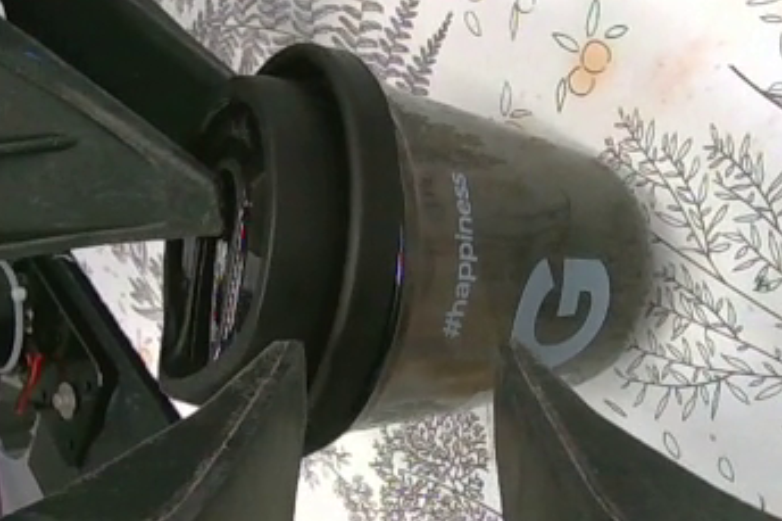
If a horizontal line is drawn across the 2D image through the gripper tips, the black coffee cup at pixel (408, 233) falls above it.
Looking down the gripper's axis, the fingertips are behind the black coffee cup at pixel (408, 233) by 27 mm.
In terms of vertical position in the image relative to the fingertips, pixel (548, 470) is further down.
